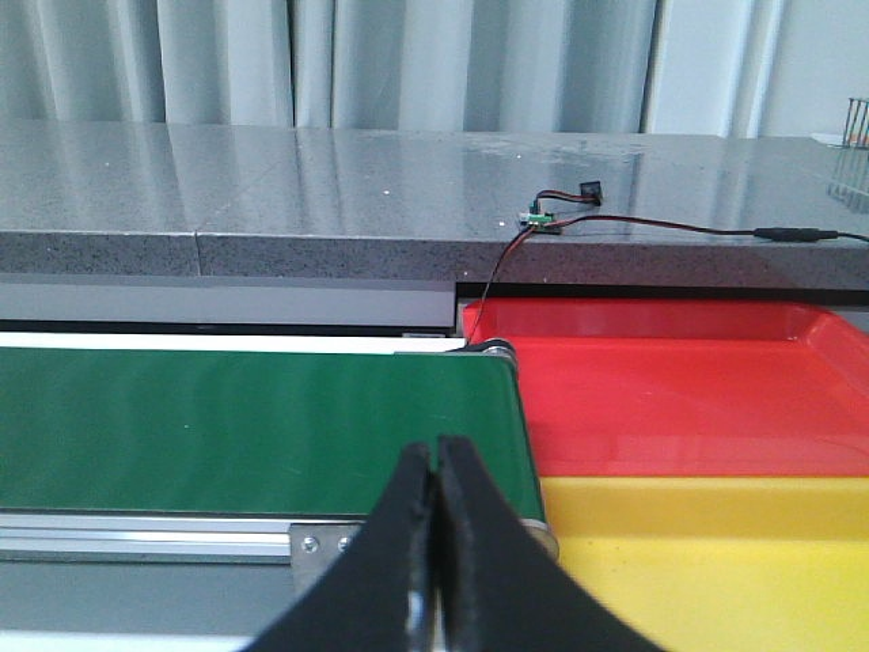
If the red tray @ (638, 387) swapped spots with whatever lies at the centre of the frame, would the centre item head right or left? right
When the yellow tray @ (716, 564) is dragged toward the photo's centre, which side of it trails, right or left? right
